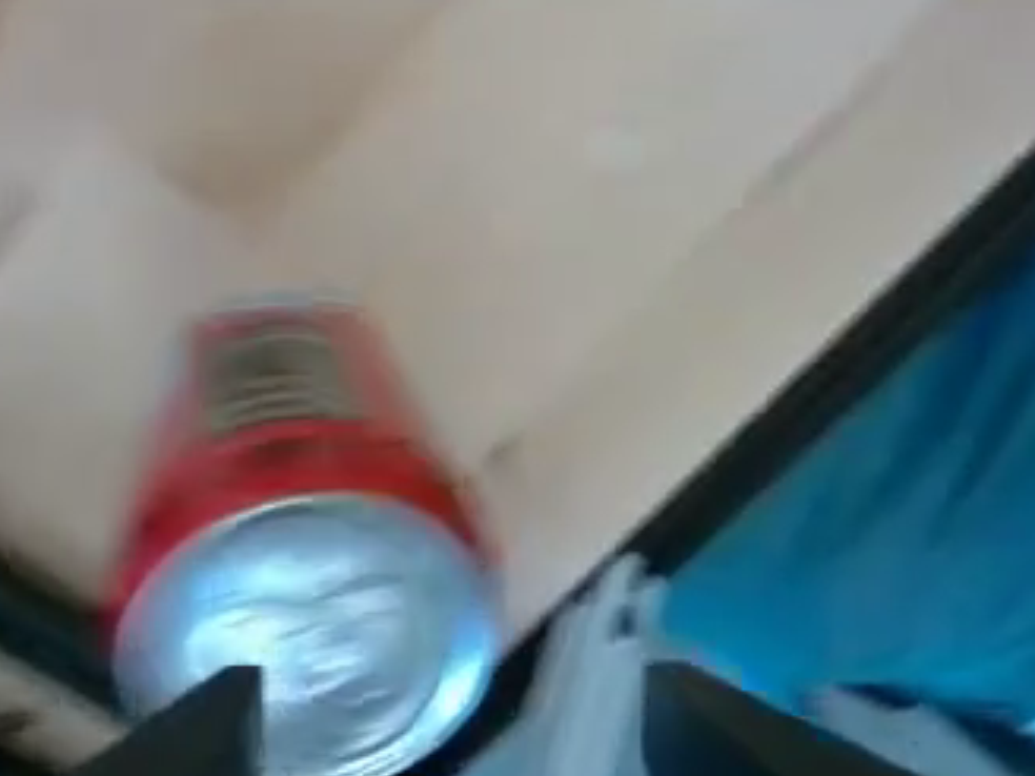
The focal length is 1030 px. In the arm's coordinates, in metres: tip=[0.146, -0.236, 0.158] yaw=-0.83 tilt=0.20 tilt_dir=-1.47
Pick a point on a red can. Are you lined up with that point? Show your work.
Red can: pixel (295, 544)
Going straight down, the gripper lands at: (391, 529)
Gap right in the image ≈ -0.014 m
Gap up in the image ≈ -0.002 m
Image right, in the arm's axes = (cos(yaw), sin(yaw)) = (cos(-0.83), sin(-0.83)) = (0.675, -0.738)
Image up, in the arm's axes = (-sin(yaw), cos(yaw)) = (0.738, 0.675)
Move = gap right × image right + gap up × image up = -0.014 × (0.675, -0.738) + (-0.002) × (0.738, 0.675) = (-0.011, 0.009) m
Goal = tip + move = (0.146, -0.236) + (-0.011, 0.009) = (0.135, -0.227) m
Length of the move = √((-0.011)² + 0.009²) = 0.014 m
Lined up (within 0.02 m)? 0.014 < 0.02, so yes
